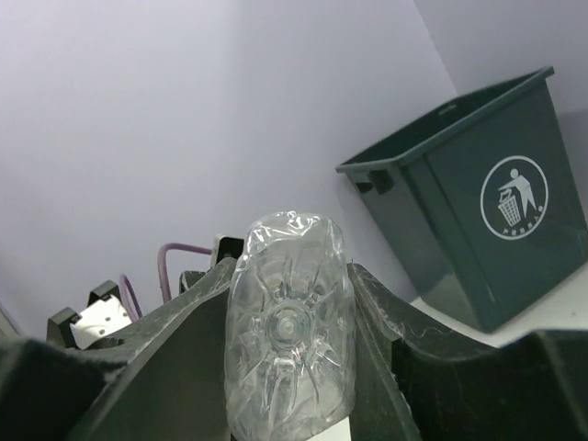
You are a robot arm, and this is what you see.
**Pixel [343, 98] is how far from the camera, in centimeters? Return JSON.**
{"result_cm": 83.3}

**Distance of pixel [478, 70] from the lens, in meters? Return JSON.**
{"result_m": 0.808}

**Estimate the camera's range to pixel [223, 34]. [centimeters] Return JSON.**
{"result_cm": 76.8}

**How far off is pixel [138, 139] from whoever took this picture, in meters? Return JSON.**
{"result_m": 0.748}

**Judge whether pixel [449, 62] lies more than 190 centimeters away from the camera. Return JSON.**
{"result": false}

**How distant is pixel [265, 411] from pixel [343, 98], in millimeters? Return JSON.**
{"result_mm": 794}

